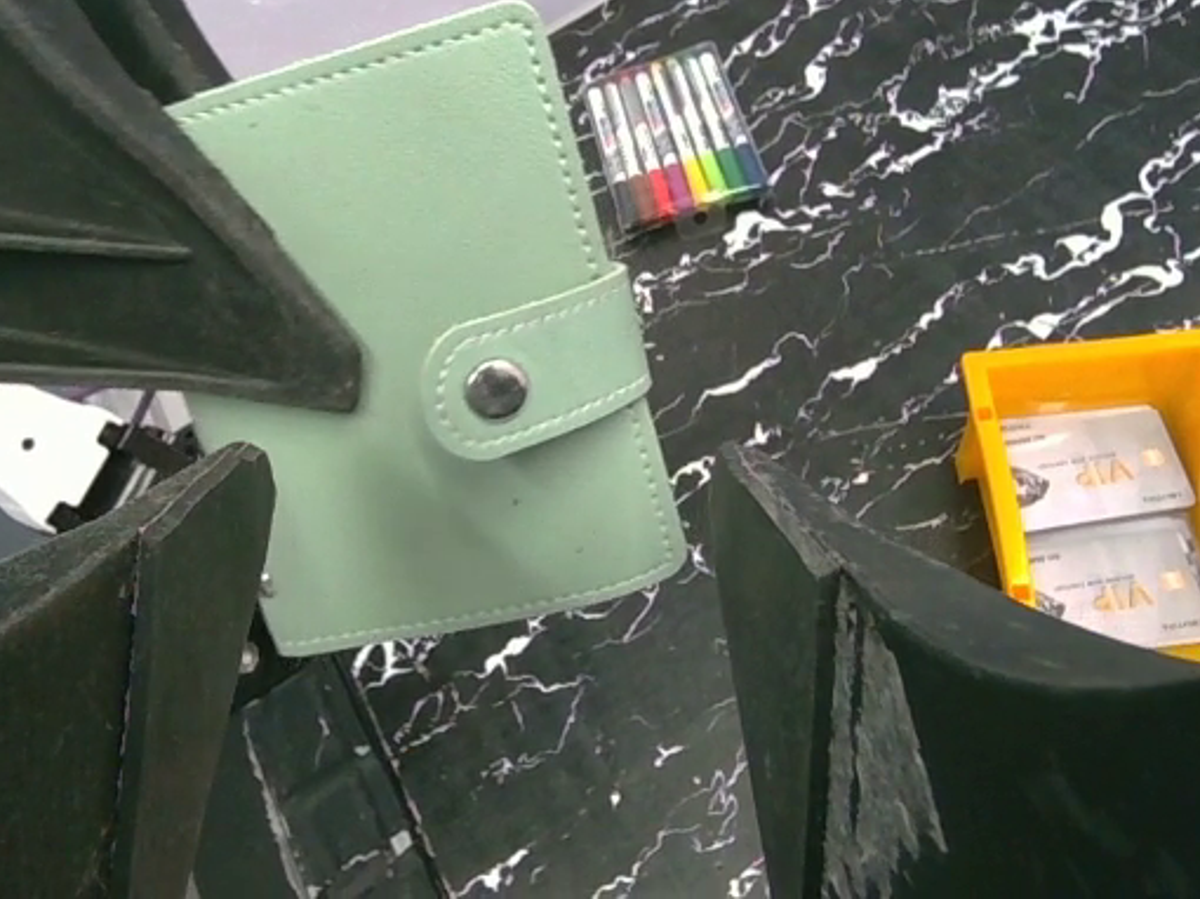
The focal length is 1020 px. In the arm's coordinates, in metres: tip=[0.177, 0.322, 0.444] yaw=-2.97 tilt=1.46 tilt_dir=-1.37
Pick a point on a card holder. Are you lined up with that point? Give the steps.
Card holder: pixel (476, 504)
Where the gripper would land, going straight down: (546, 556)
Error right in the image ≈ -0.010 m
Error up in the image ≈ 0.008 m
Image right, in the arm's axes = (cos(yaw), sin(yaw)) = (cos(-2.97), sin(-2.97)) = (-0.985, -0.171)
Image up, in the arm's axes = (-sin(yaw), cos(yaw)) = (0.171, -0.985)
Move = error right × image right + error up × image up = -0.010 × (-0.985, -0.171) + 0.008 × (0.171, -0.985) = (0.011, -0.006) m
New position = tip + move = (0.177, 0.322) + (0.011, -0.006) = (0.188, 0.316) m
Length of the move = √(0.011² + (-0.006)²) = 0.013 m
Lined up (within 0.02 m)? 0.013 < 0.02, so yes
